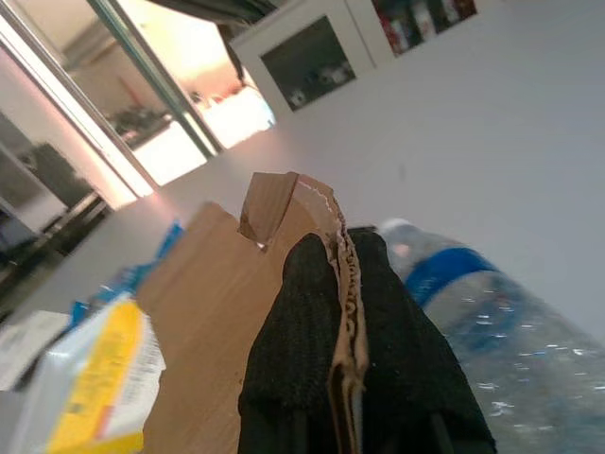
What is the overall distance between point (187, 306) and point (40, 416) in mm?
251

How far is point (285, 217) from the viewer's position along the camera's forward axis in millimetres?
135

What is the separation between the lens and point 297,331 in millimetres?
63

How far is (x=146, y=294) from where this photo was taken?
20.1 centimetres

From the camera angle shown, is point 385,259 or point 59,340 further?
point 59,340

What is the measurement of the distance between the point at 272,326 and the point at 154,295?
0.147 meters

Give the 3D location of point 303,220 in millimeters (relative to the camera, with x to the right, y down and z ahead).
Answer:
(0, -2, 120)

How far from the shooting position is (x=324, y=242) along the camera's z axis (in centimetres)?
8.5

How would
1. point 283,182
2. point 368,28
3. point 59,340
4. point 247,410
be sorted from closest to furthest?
1. point 247,410
2. point 283,182
3. point 59,340
4. point 368,28

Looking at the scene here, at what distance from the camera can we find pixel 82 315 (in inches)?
16.94

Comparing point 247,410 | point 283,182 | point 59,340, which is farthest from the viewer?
point 59,340

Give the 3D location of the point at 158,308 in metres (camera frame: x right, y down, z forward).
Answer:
(-0.072, 0.041, 0.188)

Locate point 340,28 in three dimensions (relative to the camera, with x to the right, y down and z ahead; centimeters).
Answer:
(10.1, -54.6, 105.9)

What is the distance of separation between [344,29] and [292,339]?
1.150 metres

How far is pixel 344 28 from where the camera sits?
1058 mm

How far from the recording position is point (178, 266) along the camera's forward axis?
0.191 metres

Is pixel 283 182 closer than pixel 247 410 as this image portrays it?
No

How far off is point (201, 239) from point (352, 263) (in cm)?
13.1

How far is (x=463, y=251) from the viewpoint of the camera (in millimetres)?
173

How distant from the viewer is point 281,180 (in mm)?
142

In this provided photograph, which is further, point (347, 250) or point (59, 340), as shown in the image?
point (59, 340)

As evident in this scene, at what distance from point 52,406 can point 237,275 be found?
0.938 feet

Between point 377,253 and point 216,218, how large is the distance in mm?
130
